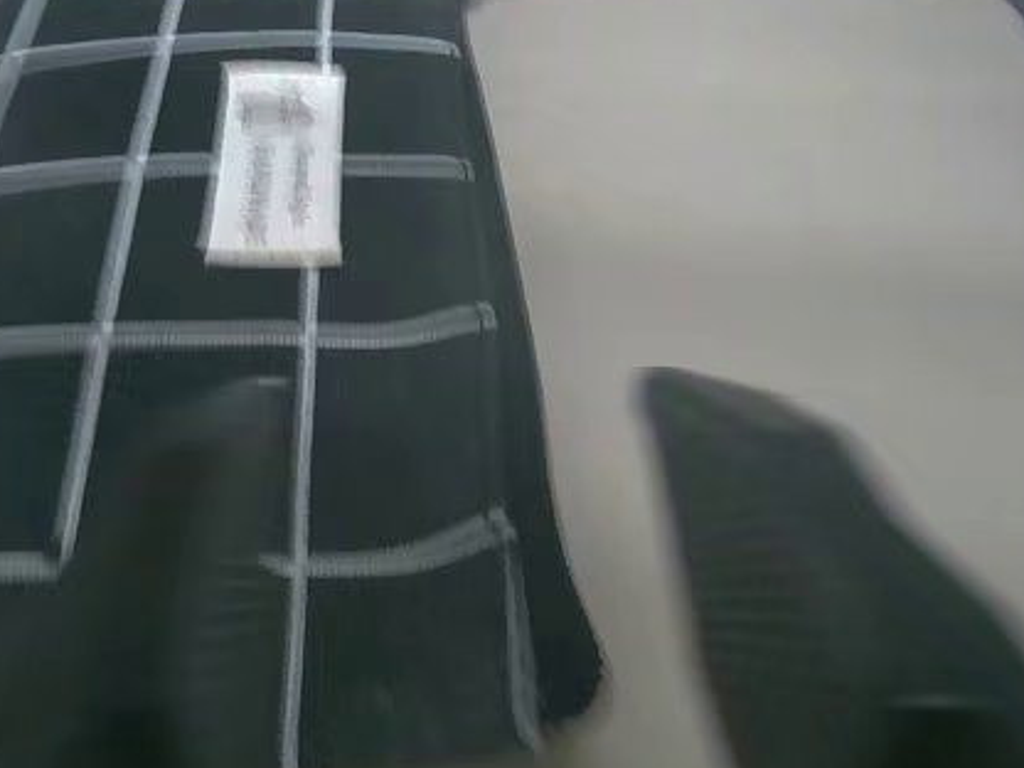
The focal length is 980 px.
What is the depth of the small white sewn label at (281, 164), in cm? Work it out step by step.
Actual size: about 2.2 cm
Edges: (215, 163), (340, 166)
Size in the image = sqrt((340 - 215)^2 + (166 - 163)^2) = 125 px
Distance from the camera = focal length * actual size / size in the image = 980 * 2.2 / 125 = 17.2 cm
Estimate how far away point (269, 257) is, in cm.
16.4
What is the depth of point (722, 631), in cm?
7.9
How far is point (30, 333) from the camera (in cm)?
15.4
